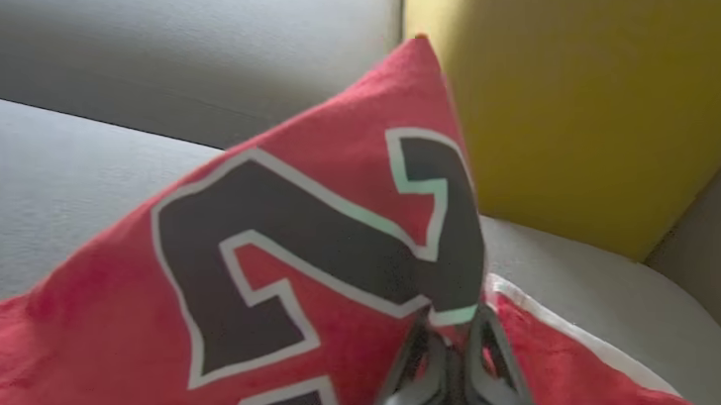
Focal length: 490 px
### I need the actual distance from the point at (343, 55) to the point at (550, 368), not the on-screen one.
about 20.7 in

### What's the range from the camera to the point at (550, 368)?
about 8.0 in

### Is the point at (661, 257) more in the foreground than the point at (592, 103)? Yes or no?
no

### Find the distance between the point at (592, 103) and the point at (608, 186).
about 3.5 in

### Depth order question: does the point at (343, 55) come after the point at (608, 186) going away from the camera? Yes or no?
yes

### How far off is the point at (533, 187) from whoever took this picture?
about 18.2 in

